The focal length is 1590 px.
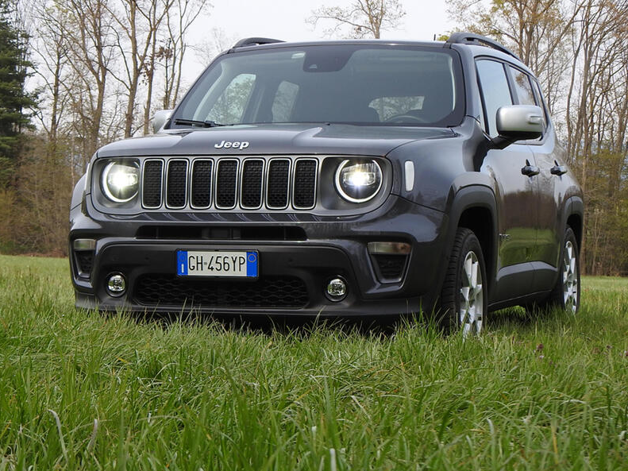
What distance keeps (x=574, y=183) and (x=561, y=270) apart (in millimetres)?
1057

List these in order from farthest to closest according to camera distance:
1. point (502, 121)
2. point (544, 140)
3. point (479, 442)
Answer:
point (544, 140), point (502, 121), point (479, 442)

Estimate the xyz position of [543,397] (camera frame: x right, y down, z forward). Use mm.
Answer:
(695, 491, 4810)

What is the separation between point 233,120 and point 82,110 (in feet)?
189

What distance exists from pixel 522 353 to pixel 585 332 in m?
3.71

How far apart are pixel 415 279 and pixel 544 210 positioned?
146 inches

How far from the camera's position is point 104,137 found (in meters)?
68.5

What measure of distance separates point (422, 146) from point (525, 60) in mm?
47469

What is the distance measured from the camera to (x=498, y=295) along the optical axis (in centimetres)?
1007

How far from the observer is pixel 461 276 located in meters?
8.63

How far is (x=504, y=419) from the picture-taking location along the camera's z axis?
4.37 meters

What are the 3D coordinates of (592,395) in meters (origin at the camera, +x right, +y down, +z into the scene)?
(0.84, 0.48, 4.78)

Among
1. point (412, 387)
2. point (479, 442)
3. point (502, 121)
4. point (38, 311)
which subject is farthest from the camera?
point (502, 121)

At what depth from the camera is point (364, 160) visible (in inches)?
319

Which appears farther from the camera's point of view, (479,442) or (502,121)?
(502,121)

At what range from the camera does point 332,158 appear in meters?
8.12

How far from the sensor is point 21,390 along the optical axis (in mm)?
4603

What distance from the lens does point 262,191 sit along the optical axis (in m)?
8.27

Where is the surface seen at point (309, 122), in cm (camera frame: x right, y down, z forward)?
(-3, -71, 993)

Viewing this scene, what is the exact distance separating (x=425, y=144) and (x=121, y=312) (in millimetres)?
1829

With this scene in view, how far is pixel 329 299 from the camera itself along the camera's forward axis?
26.9ft

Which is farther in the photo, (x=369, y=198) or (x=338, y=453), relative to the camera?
(x=369, y=198)

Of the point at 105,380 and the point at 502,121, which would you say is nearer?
the point at 105,380
